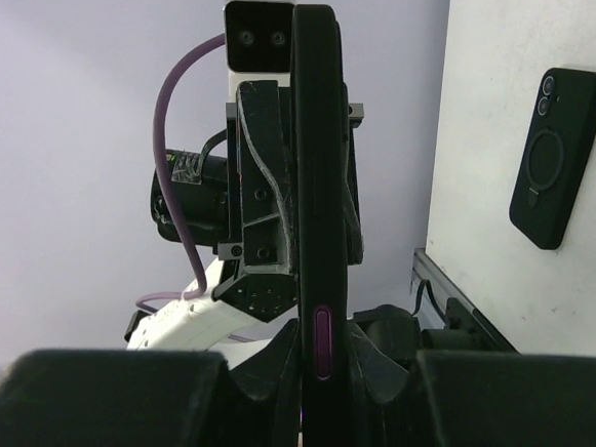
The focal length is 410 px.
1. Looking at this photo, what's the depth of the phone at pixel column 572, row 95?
It's 30.7 cm away.
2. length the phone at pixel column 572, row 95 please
My estimate is 14.7 cm.
